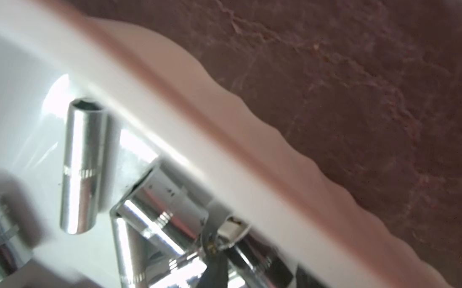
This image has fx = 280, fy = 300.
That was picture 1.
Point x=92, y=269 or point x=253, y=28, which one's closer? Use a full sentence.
In the comparison between point x=253, y=28 and point x=92, y=269, the closer to the camera is point x=253, y=28.

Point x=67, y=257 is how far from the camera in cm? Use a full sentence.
The camera sees point x=67, y=257 at a depth of 13.0 cm.

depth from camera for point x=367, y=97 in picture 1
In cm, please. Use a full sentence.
Point x=367, y=97 in picture 1 has a depth from the camera of 9.3 cm.

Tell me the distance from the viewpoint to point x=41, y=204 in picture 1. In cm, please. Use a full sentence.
By my estimate, point x=41, y=204 in picture 1 is 12.2 cm from the camera.

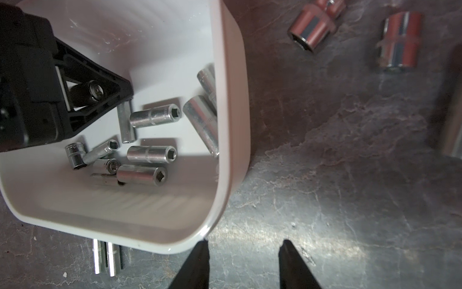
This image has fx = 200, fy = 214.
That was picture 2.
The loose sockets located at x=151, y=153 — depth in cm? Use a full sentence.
From the viewpoint of this photo, the loose sockets located at x=151, y=153 are 18.8 cm away.

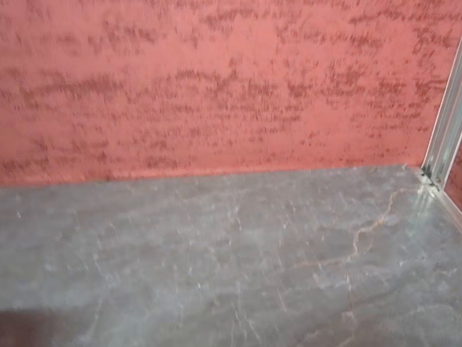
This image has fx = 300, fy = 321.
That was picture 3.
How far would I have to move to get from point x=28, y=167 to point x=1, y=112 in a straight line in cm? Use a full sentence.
The actual distance between point x=28, y=167 and point x=1, y=112 is close to 7.6 cm.

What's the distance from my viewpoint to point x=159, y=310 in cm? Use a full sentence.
The estimated depth of point x=159, y=310 from the camera is 31.1 cm.

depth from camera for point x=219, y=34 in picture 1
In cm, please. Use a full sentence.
In camera coordinates, point x=219, y=34 in picture 1 has a depth of 9.2 cm.

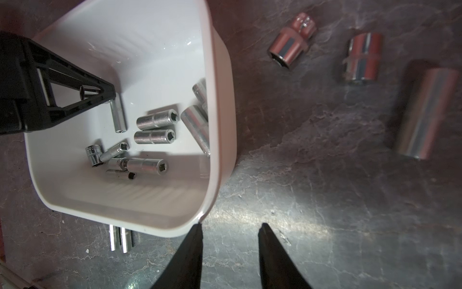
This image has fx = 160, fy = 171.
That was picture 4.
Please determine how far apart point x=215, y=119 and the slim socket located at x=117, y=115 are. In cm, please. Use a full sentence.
In the real scene, point x=215, y=119 and the slim socket located at x=117, y=115 are separated by 17.7 cm, point to point.

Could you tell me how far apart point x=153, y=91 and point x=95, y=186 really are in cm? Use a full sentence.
The actual distance between point x=153, y=91 and point x=95, y=186 is close to 13.5 cm.

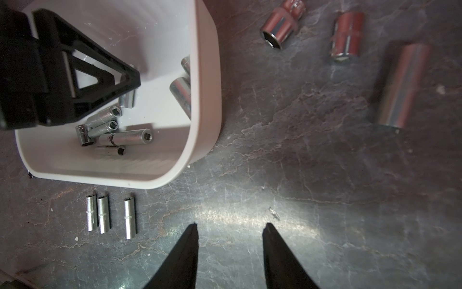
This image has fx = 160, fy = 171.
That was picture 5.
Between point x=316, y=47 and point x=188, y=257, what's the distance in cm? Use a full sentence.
Point x=316, y=47 and point x=188, y=257 are 15.9 cm apart.

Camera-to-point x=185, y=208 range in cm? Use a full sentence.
The distance from the camera to point x=185, y=208 is 18.4 cm.

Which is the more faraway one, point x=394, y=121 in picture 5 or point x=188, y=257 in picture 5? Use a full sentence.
Between point x=188, y=257 in picture 5 and point x=394, y=121 in picture 5, the one that lies farther from the camera is point x=394, y=121 in picture 5.

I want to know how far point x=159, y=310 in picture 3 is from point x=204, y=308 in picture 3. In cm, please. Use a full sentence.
The actual distance between point x=159, y=310 in picture 3 and point x=204, y=308 in picture 3 is close to 4.5 cm.

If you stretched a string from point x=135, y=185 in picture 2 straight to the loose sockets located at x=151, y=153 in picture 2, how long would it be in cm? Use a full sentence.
The real-world distance between point x=135, y=185 in picture 2 and the loose sockets located at x=151, y=153 in picture 2 is approximately 4.3 cm.

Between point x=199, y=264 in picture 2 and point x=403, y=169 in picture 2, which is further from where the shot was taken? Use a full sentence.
Depth comparison of point x=403, y=169 in picture 2 and point x=199, y=264 in picture 2: the farther is point x=403, y=169 in picture 2.

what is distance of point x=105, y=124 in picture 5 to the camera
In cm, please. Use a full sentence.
The depth of point x=105, y=124 in picture 5 is 20.8 cm.

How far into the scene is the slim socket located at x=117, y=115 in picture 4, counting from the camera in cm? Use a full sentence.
In camera coordinates, the slim socket located at x=117, y=115 in picture 4 has a depth of 20.4 cm.

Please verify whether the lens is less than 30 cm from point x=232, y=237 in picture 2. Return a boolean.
True

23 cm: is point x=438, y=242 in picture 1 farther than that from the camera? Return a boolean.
False

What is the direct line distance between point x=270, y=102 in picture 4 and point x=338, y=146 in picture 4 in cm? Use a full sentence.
The 3D distance between point x=270, y=102 in picture 4 and point x=338, y=146 in picture 4 comes to 6.1 cm.

